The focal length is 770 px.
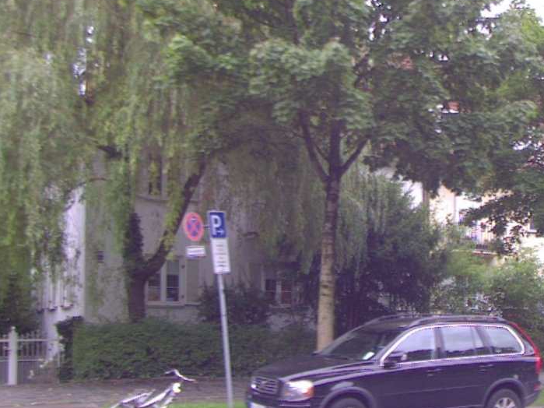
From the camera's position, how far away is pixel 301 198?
18494 mm

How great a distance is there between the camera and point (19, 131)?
50.8 feet

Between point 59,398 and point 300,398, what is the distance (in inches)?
235

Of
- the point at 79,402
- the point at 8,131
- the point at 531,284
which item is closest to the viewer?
the point at 79,402

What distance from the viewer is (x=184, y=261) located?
23492 mm

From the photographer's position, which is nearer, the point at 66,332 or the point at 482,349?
the point at 482,349

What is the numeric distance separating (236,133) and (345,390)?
7.19 m

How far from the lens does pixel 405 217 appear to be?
21506 mm

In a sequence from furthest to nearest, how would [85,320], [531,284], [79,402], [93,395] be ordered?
[531,284] > [85,320] > [93,395] > [79,402]

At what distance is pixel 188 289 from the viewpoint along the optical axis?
76.9ft

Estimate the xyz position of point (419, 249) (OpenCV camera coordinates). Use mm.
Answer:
(4098, 1201, 21034)

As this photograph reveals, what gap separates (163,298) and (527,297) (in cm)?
1201

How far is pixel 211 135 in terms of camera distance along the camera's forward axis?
1553cm

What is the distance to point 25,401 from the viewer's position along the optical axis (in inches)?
533

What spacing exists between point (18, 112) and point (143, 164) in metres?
4.21

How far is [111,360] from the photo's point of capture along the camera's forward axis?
62.2 ft

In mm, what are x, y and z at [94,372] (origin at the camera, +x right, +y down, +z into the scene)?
(-4190, 3885, 18599)

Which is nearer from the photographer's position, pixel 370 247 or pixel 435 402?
pixel 435 402

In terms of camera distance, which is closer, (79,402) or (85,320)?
(79,402)

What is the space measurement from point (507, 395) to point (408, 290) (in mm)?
10803

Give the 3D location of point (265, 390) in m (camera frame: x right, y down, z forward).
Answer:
(-0.08, 2.45, 10.36)

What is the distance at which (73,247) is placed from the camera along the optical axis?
68.6 ft

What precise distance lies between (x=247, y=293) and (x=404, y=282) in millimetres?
4551
